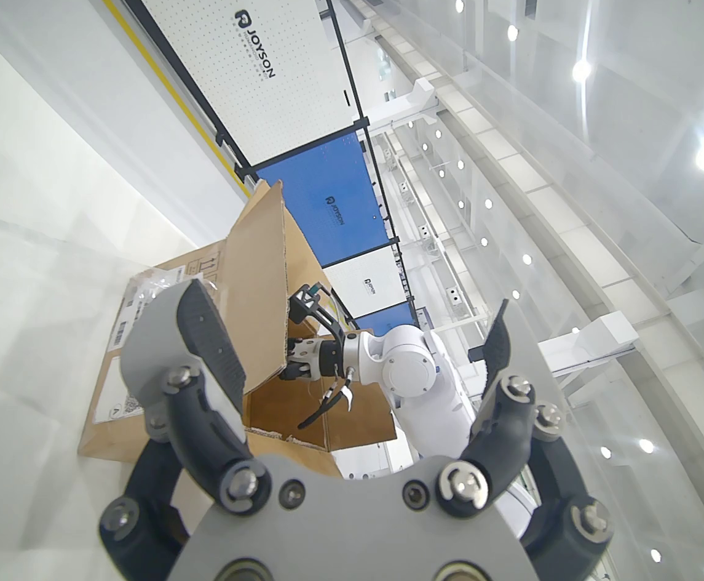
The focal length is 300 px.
**Question:** which one closer to camera, pixel (x=439, y=76) or the box at (x=262, y=306)? Return JSON.
**Answer:** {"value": "box at (x=262, y=306)"}

**Question:** which one closer to camera, pixel (x=102, y=173) or pixel (x=329, y=18)? Return JSON.
**Answer:** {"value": "pixel (x=102, y=173)"}

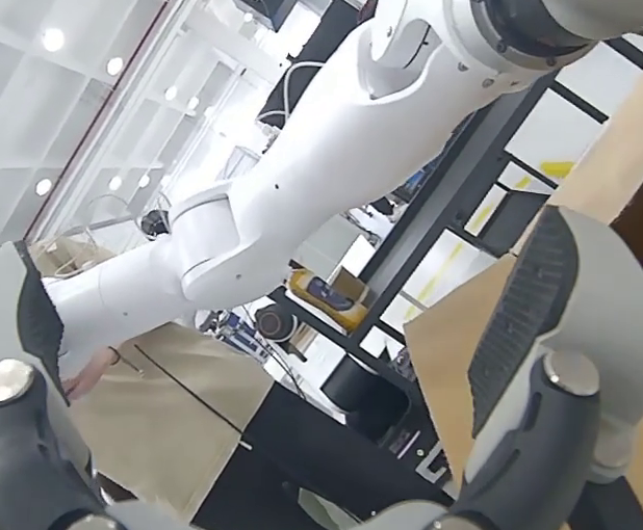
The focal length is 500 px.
**Question:** which one closer to camera, pixel (x=445, y=1) or pixel (x=533, y=11)? Return JSON.
**Answer:** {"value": "pixel (x=533, y=11)"}

**Question:** which one closer to camera, pixel (x=423, y=232) or pixel (x=620, y=292)? Return JSON.
**Answer:** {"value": "pixel (x=620, y=292)"}

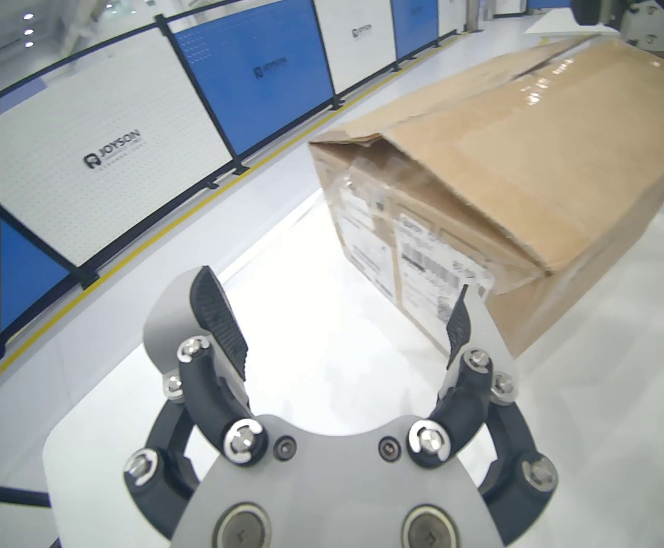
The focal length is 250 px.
**Question:** which one closer to camera, pixel (x=422, y=350) or pixel (x=124, y=33)? Return JSON.
**Answer:** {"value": "pixel (x=422, y=350)"}

**Question:** which one closer to camera, pixel (x=547, y=442) or pixel (x=452, y=24)? Return JSON.
**Answer:** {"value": "pixel (x=547, y=442)"}

